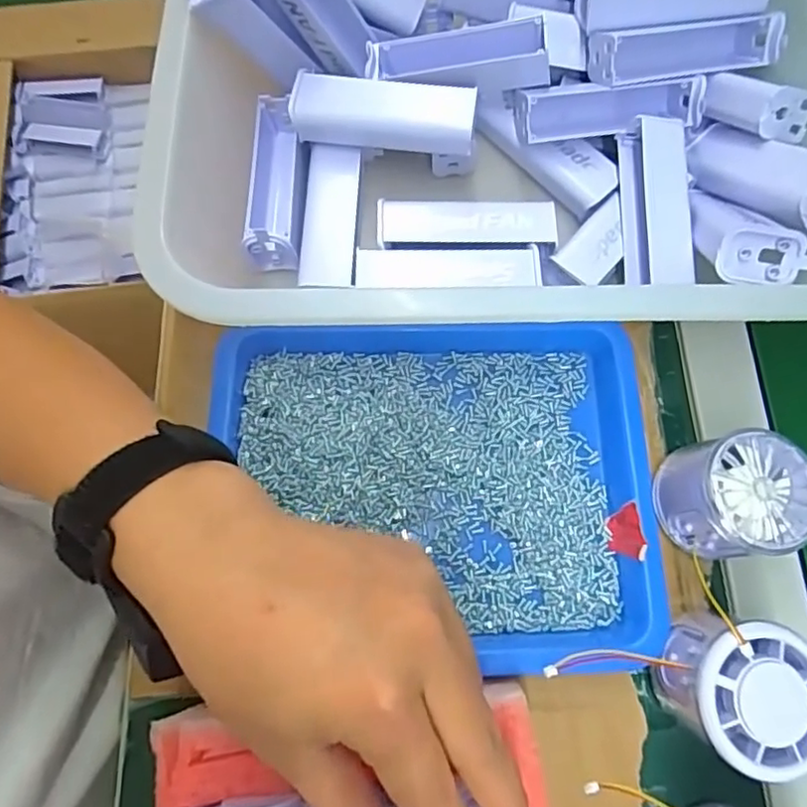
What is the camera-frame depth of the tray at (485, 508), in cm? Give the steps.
Edges: (209, 430), (643, 430)
True span parallel to the image plane ≈ 21.8 cm
Span in pixels = 643 - 209 = 434 px
Focal length ≈ 620 px
Distance from the camera = focal length · true span / span in pixels = 620 · 21.8 / 434 = 31.1 cm
